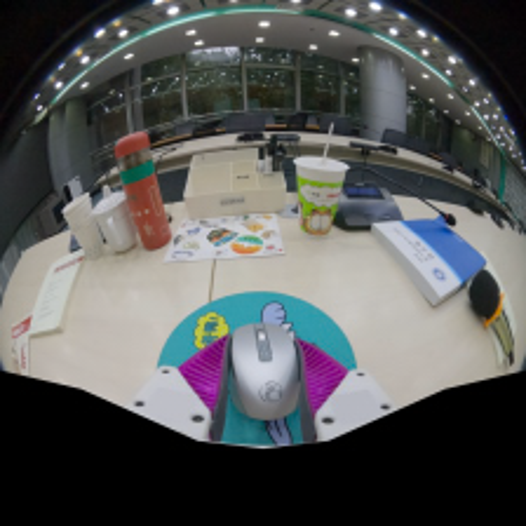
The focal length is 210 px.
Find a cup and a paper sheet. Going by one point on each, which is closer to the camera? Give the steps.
Cup: at (320, 179), depth ≈ 28.8 cm
Paper sheet: at (250, 233), depth ≈ 38.7 cm
Depths: 28.8 < 38.7
Closer to the camera: cup
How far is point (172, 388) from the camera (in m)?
0.075
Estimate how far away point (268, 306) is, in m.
0.256
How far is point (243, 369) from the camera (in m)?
0.117
